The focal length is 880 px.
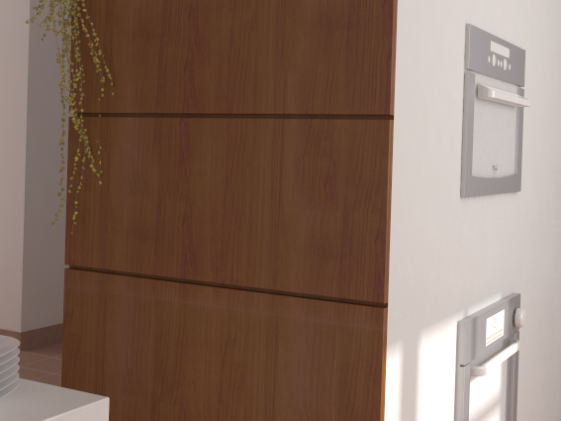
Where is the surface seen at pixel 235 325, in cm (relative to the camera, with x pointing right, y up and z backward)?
(-10, -27, -206)

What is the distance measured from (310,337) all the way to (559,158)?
1.83 m

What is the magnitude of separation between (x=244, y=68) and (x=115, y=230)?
0.55 metres

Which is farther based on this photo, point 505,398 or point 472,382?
point 505,398

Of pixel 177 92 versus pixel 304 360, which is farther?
pixel 177 92

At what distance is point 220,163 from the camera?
2.06 m

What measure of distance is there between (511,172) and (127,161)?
4.03 feet

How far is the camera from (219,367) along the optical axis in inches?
82.3

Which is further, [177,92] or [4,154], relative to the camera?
[4,154]

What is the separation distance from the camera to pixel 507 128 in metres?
2.67

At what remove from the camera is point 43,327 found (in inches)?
193

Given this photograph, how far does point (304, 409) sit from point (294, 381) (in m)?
0.06

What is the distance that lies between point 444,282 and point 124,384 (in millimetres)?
847

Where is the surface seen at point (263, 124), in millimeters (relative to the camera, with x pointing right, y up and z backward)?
(-39, 198, -2004)

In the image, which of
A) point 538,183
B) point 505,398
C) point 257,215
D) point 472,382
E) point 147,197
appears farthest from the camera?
point 538,183

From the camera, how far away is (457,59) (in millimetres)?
2240

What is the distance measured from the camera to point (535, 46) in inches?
118

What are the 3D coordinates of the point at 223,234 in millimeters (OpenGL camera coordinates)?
(-135, -55, -2069)

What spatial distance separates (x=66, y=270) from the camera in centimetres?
231

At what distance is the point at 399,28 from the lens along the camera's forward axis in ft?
6.14

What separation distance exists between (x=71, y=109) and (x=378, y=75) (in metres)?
0.81

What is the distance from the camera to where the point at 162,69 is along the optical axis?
2.13m

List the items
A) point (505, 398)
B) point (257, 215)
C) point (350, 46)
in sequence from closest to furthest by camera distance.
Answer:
point (350, 46) < point (257, 215) < point (505, 398)
